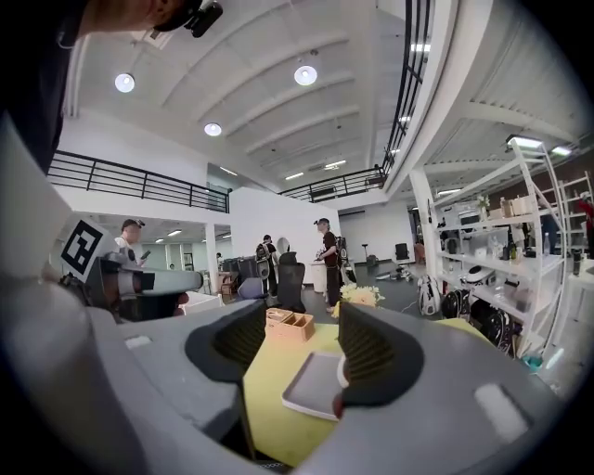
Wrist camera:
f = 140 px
relative depth the point at (265, 173) wrt the point at (333, 331): 20.9 feet
the point at (194, 126) z distance from camera: 11.8 feet
more distant of the point at (188, 173) / the point at (247, 347): The point at (188, 173)
farther from viewpoint the point at (352, 117) vs the point at (287, 294): The point at (352, 117)
the point at (194, 126) to the point at (188, 173) straight line: 6.4 feet
